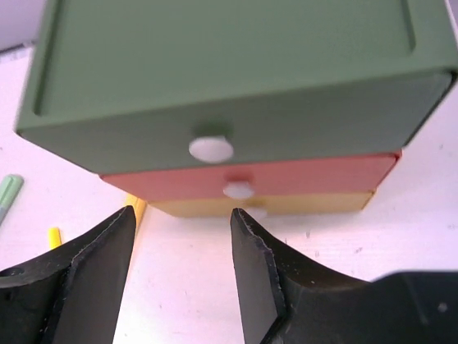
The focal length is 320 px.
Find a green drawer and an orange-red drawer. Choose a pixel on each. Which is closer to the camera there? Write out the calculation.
Green drawer: at (295, 68), depth ≈ 12.0 cm
Orange-red drawer: at (344, 175), depth ≈ 19.7 cm
Comparison: 12.0 < 19.7
Answer: green drawer
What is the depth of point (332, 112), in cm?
12.8
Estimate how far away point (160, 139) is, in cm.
16.0
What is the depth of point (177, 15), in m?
0.148
